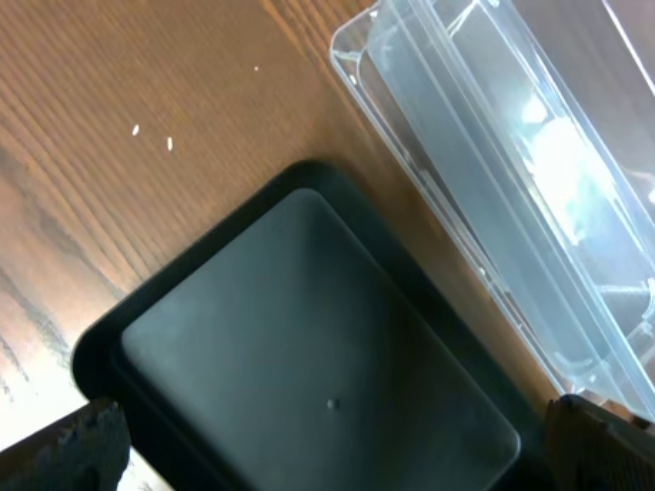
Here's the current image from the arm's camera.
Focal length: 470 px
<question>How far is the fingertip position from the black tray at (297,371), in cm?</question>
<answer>The straight-line distance between the gripper tips and the black tray at (297,371) is 21.1 centimeters.</answer>
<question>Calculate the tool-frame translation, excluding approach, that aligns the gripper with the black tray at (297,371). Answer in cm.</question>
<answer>The in-plane displacement from the gripper axis to the black tray at (297,371) amounts to 2.3 centimeters left and 12.7 centimeters down.</answer>
